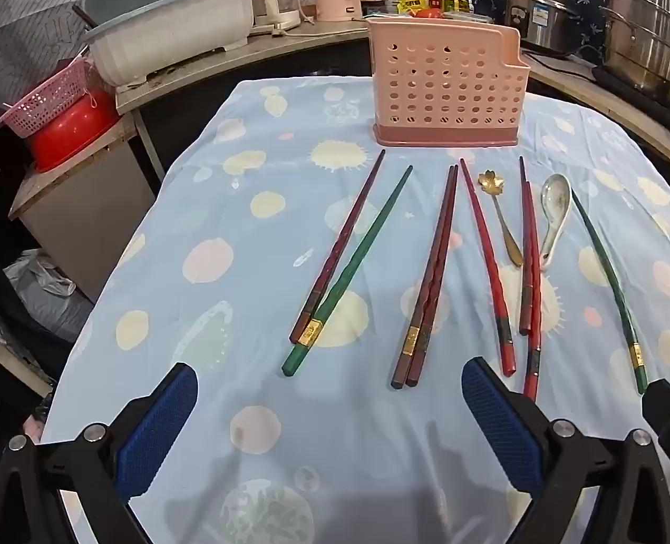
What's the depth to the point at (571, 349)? 176 mm
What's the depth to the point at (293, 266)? 243 mm
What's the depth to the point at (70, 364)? 191 mm
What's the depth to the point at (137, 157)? 584 mm
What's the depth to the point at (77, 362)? 192 mm
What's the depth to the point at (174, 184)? 335 mm
